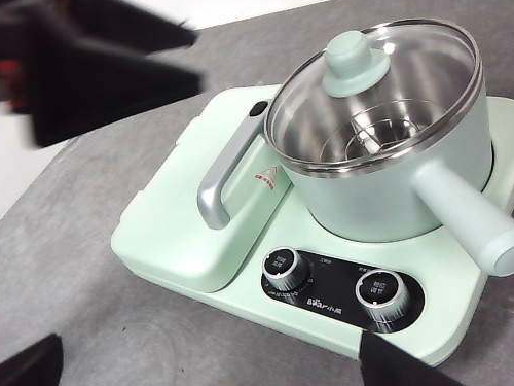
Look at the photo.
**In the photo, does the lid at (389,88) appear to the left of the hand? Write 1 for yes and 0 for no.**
0

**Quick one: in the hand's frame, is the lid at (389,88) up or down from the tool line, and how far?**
Up: 1.9 in

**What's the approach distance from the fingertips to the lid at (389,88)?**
Approx. 10.7 in

